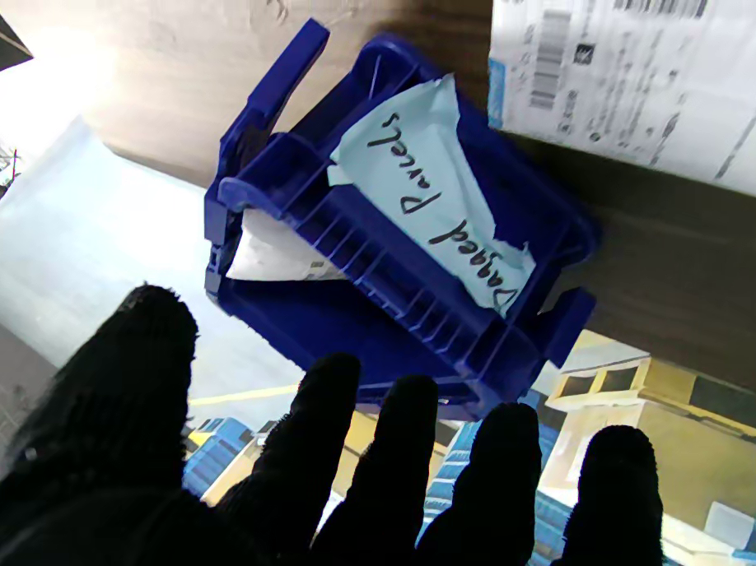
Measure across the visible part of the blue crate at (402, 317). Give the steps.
Physical size ~ 20.9 cm
Edges: (237, 118), (563, 361)
Size in the image = sqrt((563 - 237)**2 + (361 - 118)**2) = 407 px
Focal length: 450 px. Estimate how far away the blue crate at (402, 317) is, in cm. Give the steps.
Depth = focal length * physical size / size in the image = 450 * 20.9 / 407 = 23.1 cm
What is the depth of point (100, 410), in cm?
6.3
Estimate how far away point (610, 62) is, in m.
0.17
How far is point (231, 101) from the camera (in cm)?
43.0
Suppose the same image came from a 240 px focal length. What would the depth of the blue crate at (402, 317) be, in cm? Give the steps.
Depth = focal length * physical size / size in the image = 240 * 20.9 / 407 = 12.3 cm
